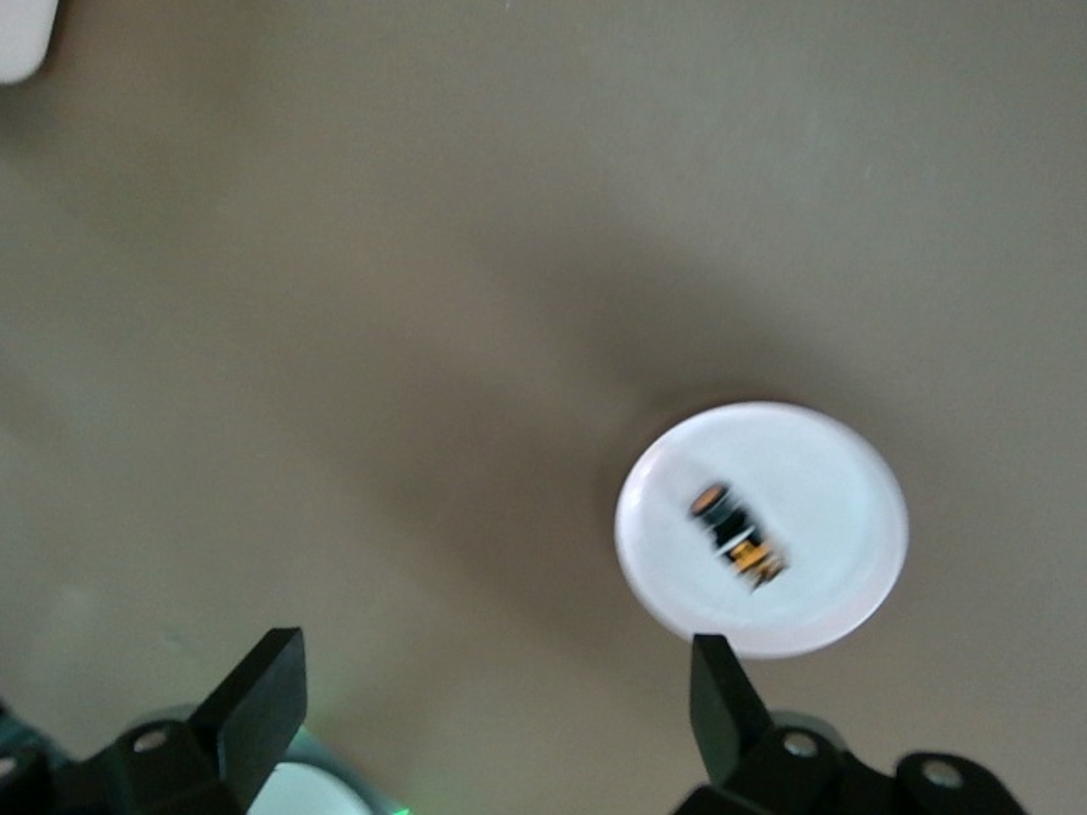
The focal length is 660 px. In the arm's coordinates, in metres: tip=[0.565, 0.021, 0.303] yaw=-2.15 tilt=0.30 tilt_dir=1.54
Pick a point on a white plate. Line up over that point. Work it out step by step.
White plate: at (812, 483)
Spot straight below the gripper: (641, 379)
Gap right in the image ~ 0.116 m
Gap up in the image ~ -0.064 m
Image right, in the arm's axes = (cos(yaw), sin(yaw)) = (cos(-2.15), sin(-2.15)) = (-0.547, -0.837)
Image up, in the arm's axes = (-sin(yaw), cos(yaw)) = (0.837, -0.547)
Move = gap right * image right + gap up * image up = 0.116 * (-0.547, -0.837) + (-0.064) * (0.837, -0.547) = (-0.117, -0.062) m
New position = tip + move = (0.565, 0.021) + (-0.117, -0.062) = (0.448, -0.041) m
Distance to move = sqrt((-0.117)**2 + (-0.062)**2) = 0.132 m
Lined up already (within 0.02 m)? 0.132 >= 0.02, so no
